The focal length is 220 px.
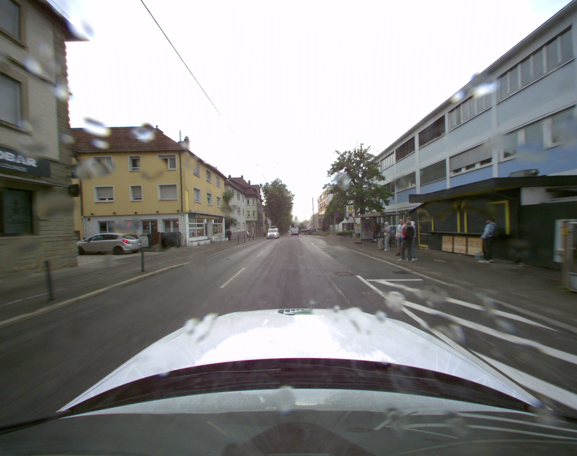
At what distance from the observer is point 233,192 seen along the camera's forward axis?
111 ft

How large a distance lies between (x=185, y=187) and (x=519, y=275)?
2244 centimetres

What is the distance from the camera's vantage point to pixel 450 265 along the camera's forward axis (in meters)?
7.94

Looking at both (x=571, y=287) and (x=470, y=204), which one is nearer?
(x=571, y=287)

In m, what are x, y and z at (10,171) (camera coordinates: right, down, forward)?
(-9.63, -1.87, 7.38)

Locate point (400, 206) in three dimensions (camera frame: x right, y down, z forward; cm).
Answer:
(1172, -218, 2347)

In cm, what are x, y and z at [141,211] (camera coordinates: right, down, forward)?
(-1424, -144, 2030)

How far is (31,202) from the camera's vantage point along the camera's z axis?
8.56m

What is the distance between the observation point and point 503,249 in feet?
26.7

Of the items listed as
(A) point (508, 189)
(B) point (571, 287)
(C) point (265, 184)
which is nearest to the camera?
(B) point (571, 287)

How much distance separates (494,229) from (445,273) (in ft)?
10.1

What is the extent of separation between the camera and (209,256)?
13.1 meters

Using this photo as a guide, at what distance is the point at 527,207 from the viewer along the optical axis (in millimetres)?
7283

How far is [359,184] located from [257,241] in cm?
1453

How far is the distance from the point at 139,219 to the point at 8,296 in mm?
16920

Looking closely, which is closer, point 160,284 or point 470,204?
point 160,284

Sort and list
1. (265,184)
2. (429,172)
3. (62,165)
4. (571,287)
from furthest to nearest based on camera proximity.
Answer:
(265,184)
(429,172)
(62,165)
(571,287)

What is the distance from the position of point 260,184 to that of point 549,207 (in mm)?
58912

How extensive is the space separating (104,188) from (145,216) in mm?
4657

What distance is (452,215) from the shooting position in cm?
1065

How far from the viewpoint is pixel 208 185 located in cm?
2644

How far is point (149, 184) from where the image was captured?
20.3m
